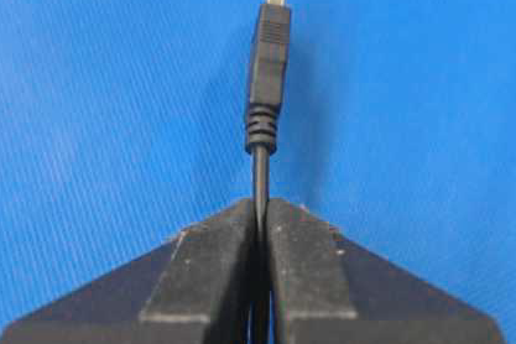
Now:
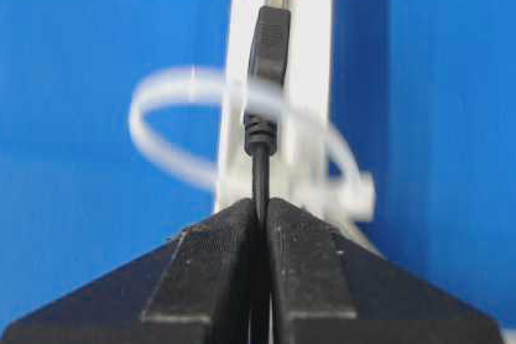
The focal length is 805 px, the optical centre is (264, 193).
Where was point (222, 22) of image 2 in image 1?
out of view
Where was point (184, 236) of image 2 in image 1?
on the gripper
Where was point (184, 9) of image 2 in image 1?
out of view
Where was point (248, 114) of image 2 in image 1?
moved
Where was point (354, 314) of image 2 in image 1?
on the gripper
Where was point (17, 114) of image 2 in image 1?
out of view
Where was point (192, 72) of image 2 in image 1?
out of view
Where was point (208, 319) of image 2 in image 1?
on the gripper
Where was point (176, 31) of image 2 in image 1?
out of view
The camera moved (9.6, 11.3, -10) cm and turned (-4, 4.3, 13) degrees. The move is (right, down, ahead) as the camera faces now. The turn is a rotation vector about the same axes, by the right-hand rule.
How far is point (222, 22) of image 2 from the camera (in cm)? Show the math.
In image 1: out of view, so can't triangulate
Depth by eye ≈ 26.4 cm
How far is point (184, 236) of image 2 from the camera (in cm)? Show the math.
In image 1: it moves with the camera, so can't triangulate
Depth by eye ≈ 12.7 cm
